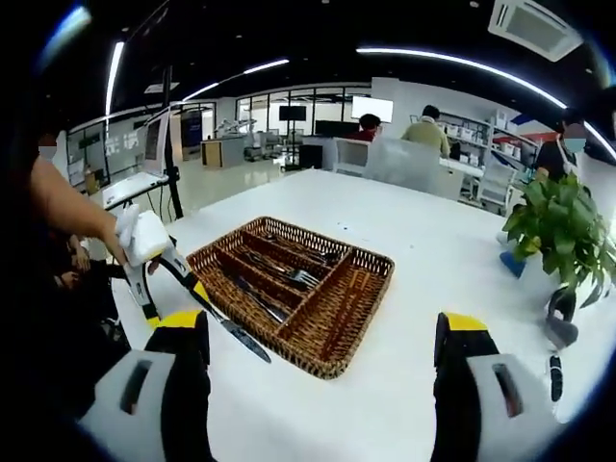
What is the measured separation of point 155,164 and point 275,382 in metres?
0.769

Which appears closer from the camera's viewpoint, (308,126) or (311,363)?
(311,363)

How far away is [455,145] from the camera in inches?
157.69

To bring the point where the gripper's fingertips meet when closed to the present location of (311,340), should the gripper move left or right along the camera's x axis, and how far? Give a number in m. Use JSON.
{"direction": "left", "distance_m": 0.024}

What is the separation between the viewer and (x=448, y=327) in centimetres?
7.8

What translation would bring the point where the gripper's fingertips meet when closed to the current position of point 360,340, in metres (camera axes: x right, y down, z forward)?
(0.042, 0.099, 0.106)

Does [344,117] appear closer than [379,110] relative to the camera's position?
No

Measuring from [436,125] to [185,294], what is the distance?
251.3 centimetres

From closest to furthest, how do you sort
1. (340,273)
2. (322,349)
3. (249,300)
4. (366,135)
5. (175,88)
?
(322,349), (249,300), (340,273), (366,135), (175,88)

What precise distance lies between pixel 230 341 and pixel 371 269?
302 mm

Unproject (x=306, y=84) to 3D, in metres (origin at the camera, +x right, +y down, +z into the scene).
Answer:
(-0.413, -4.251, 5.123)

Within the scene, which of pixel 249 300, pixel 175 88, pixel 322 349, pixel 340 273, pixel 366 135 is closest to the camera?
pixel 322 349

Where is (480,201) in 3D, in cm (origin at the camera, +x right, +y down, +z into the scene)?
(207.8, -28.6, 201.3)

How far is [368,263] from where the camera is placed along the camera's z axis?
408 millimetres

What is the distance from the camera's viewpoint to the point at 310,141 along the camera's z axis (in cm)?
469.5

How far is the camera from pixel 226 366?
0.214 m

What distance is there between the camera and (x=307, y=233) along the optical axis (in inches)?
18.41

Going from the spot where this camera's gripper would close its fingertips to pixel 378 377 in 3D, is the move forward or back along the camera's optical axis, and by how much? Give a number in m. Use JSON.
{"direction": "forward", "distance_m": 0.085}

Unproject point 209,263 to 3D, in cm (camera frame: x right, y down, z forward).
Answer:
(-24.6, 8.8, 39.7)

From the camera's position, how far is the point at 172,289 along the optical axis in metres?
0.324

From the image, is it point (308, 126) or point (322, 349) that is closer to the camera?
point (322, 349)

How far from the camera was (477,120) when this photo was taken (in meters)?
3.373

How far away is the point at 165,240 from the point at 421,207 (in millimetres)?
845

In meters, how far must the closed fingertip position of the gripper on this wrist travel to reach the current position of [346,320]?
0.203

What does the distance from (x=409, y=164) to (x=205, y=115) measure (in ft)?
22.337

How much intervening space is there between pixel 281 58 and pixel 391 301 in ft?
16.891

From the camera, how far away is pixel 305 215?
0.659 metres
